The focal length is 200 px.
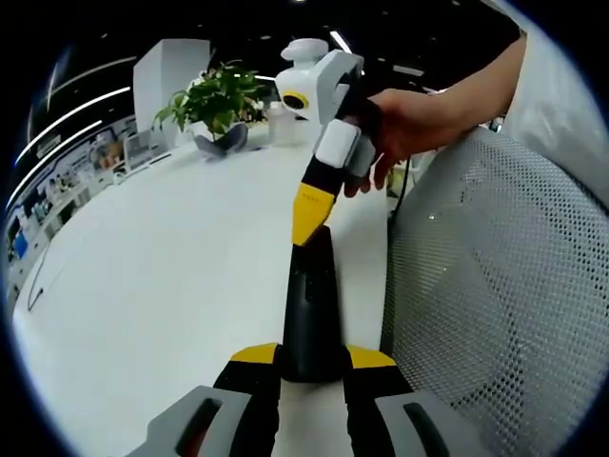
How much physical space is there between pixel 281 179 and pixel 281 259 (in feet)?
0.681

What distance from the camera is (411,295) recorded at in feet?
0.486

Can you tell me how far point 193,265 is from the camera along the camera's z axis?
18.3 centimetres

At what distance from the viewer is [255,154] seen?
499mm

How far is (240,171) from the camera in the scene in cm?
39.3

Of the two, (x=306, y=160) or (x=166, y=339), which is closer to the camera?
(x=166, y=339)

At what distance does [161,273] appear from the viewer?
17.2 centimetres

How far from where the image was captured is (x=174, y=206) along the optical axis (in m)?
0.289

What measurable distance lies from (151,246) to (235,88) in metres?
0.532

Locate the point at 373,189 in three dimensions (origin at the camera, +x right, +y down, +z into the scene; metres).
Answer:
(0.097, -0.092, 0.317)

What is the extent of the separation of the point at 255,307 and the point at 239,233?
0.106 m

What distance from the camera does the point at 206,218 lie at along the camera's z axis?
9.92 inches

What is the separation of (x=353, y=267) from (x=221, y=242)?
0.148 meters

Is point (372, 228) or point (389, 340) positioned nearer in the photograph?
point (389, 340)

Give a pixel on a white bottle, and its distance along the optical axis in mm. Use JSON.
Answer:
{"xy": [281, 123], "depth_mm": 500}

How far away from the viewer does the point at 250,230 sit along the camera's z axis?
0.229 meters

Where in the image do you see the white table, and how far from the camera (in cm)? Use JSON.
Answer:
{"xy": [171, 266], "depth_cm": 18.1}

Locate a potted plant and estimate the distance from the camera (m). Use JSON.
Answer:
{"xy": [214, 100], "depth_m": 0.434}

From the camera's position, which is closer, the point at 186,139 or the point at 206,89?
the point at 206,89

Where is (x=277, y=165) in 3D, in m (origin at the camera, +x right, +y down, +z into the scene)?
(-0.083, -0.176, 0.413)

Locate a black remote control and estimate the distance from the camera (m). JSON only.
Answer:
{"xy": [308, 295], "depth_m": 0.137}
